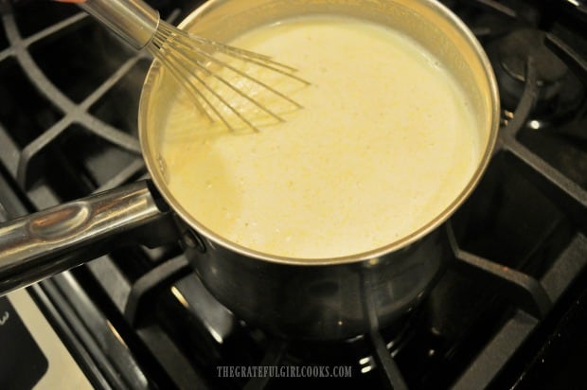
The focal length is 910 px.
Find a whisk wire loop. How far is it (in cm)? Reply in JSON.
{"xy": [236, 87], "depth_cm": 49.9}
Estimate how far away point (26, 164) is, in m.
0.47
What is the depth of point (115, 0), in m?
0.40
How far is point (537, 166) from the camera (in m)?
0.44
